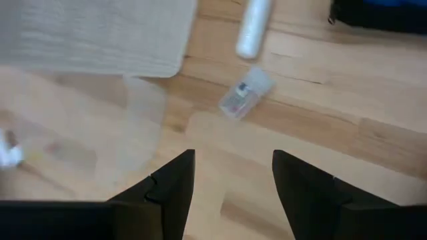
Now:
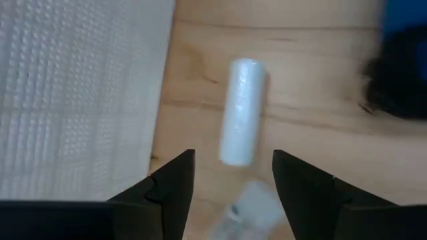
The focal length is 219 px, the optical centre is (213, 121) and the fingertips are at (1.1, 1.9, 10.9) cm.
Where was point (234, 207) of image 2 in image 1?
[240, 85]
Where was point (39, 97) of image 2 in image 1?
out of view
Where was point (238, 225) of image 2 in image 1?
[242, 96]
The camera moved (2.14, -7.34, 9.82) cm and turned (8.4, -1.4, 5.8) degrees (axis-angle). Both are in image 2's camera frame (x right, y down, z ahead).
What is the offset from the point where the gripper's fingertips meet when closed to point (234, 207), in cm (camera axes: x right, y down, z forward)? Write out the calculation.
In image 1: (240, 85)
Lens distortion: small
Corrected for the turn = (240, 85) rotated by (-8.4, 1.4, -5.8) degrees = (243, 115)
Parallax in y = 115 − 207 = -92 px
Pixels from centre = 115 − 121 = -6 px
Depth = (focal length × move down − pixels from centre × move ahead) / parallax = (219 × (-7.34) − (-6) × 9.82) / (-92) = (-1607.46 − (-58.92)) / (-92) = -1548.54 / (-92) = 16.8 cm
Right of the camera = (x − centre x) × depth / focal length = (234 − 213) × 16.8 / 219 = 1.6 cm
Down from the camera = (y − centre y) × depth / focal length = (207 − 121) × 16.8 / 219 = 6.6 cm
From the fingertips = (right, down, depth) − fingertips = (1.6, 6.6, 16.8) − (1.1, 1.9, 10.9) = (0.5, 4.7, 5.9) cm
Between the fingers? no
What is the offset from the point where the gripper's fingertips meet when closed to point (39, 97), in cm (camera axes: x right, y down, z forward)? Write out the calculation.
In image 1: out of view, so can't triangulate
Depth ≈ 10.4 cm
Right of the camera = (x − centre x) × depth / focal length = (39 − 213) × 10.4 / 219 = -8.3 cm
Down from the camera = (y − centre y) × depth / focal length = (97 − 121) × 10.4 / 219 = -1.1 cm
From the fingertips = (right, down, depth) − fingertips = (-8.3, -1.1, 10.4) − (1.1, 1.9, 10.9) = (-9.4, -3.0, -0.5) cm
Between the fingers? no
